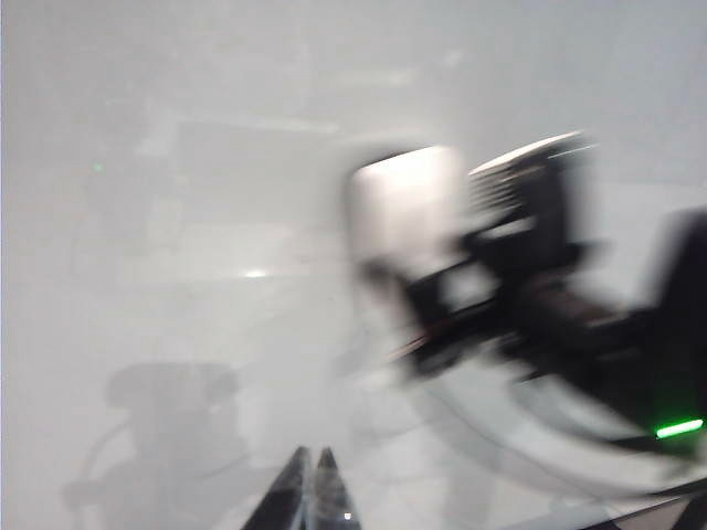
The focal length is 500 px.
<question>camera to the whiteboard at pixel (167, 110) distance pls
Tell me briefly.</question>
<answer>Seen from the camera, the whiteboard at pixel (167, 110) lies at a depth of 42.2 cm.</answer>
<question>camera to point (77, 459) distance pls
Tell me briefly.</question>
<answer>Seen from the camera, point (77, 459) lies at a depth of 37.9 cm.</answer>
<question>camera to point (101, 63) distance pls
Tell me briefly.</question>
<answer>Seen from the camera, point (101, 63) lies at a depth of 40.5 cm.</answer>
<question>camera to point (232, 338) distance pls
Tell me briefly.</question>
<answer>Seen from the camera, point (232, 338) lies at a depth of 42.2 cm.</answer>
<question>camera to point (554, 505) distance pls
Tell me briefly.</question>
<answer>Seen from the camera, point (554, 505) lies at a depth of 63.1 cm.</answer>
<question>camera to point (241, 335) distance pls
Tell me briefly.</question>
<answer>Seen from the camera, point (241, 335) lies at a depth of 42.3 cm.</answer>
